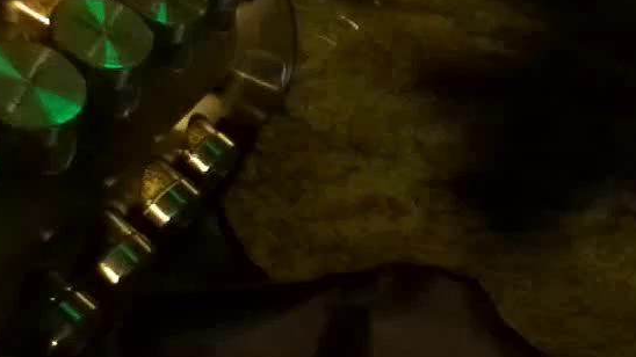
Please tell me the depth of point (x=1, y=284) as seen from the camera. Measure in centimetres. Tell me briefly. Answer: It's roughly 35.4 cm from the lens.
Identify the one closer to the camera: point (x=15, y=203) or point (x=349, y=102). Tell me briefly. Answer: It's point (x=15, y=203).
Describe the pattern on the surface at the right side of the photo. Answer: The surface has a mottled, stone-like pattern in brownish-yellow and darker tones.
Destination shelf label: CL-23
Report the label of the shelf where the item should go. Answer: The destination shelf label is CL-23.
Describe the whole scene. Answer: The scene is dimly lit, with a mottled brownish surface filling much of the view. On the left, a dark rack holds several small containers with shiny metallic caps. A dark-edged shape lies along the bottom, and a deep shadow covers the upper right.
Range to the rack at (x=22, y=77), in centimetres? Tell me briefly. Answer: The rack at (x=22, y=77) sits about 35.0 cm away.
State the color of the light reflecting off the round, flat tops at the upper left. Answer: The light reflecting off the round tops is green.
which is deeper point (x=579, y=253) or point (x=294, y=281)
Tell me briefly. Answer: Point (x=294, y=281).
